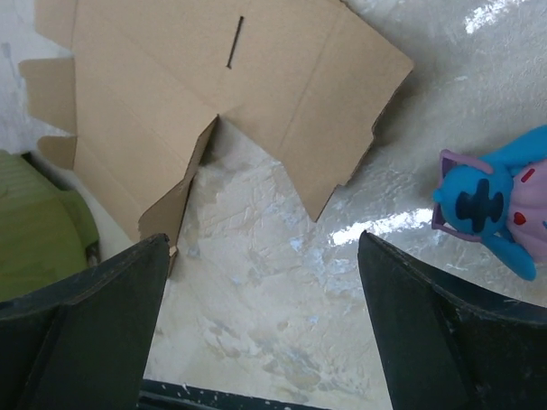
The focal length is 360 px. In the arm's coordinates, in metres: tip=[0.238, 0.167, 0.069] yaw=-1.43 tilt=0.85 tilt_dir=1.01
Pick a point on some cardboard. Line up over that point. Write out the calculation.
Cardboard: at (269, 53)
Going straight down, the gripper lands at: (337, 200)
Error right in the image ~ -0.044 m
Error up in the image ~ 0.074 m
Image right, in the arm's axes = (cos(yaw), sin(yaw)) = (cos(-1.43), sin(-1.43)) = (0.140, -0.990)
Image up, in the arm's axes = (-sin(yaw), cos(yaw)) = (0.990, 0.140)
Move = error right * image right + error up * image up = -0.044 * (0.140, -0.990) + 0.074 * (0.990, 0.140) = (0.067, 0.054) m
Goal = tip + move = (0.238, 0.167) + (0.067, 0.054) = (0.305, 0.221) m
Distance to move = sqrt(0.067**2 + 0.054**2) = 0.086 m
Lined up before moving (within 0.02 m)? 0.086 >= 0.02, so no
